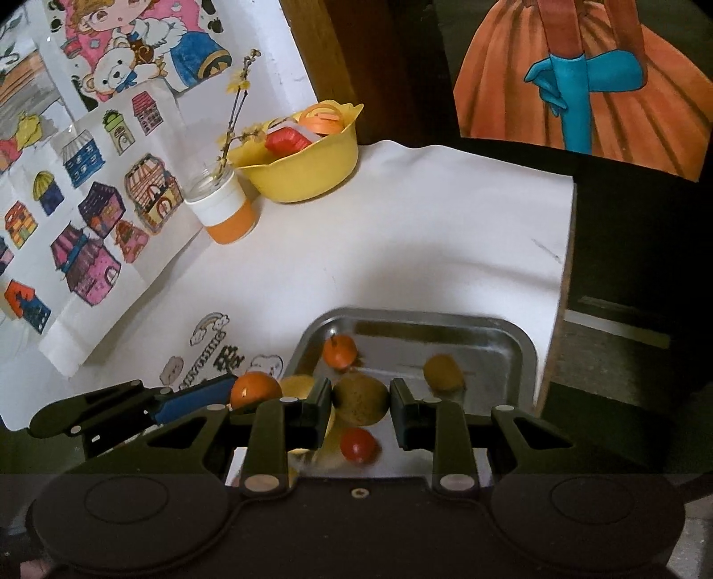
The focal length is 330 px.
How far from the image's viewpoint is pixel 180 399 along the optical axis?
16.7 centimetres

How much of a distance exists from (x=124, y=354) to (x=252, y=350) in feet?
0.763

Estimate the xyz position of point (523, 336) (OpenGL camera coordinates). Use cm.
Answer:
(12.8, -2.2, -23.8)

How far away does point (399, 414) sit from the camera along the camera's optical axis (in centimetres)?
10.7

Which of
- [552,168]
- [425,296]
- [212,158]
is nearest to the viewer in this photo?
[425,296]

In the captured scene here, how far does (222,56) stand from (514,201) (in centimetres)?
49.7

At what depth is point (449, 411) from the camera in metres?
0.088

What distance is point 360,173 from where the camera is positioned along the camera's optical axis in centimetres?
49.5

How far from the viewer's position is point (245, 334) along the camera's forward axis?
349mm

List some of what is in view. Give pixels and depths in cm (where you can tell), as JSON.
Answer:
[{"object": "red cherry tomato", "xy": [358, 446], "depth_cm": 22.4}, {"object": "brownish-green kiwi", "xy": [360, 397], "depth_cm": 13.0}, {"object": "small orange fruit", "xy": [340, 351], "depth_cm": 27.8}, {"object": "glass jar", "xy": [223, 207]}, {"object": "yellow bowl", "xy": [308, 172], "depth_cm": 41.8}]

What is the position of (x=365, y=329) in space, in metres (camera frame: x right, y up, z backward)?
(0.005, -0.020, -0.302)

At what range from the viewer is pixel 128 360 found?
37.6 centimetres

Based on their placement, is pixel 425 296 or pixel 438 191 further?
pixel 438 191

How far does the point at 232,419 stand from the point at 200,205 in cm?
40.4

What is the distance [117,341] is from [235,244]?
232 mm

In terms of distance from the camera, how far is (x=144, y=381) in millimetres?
346

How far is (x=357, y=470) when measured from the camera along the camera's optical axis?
22.8 centimetres

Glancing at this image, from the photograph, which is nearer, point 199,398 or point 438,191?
point 199,398
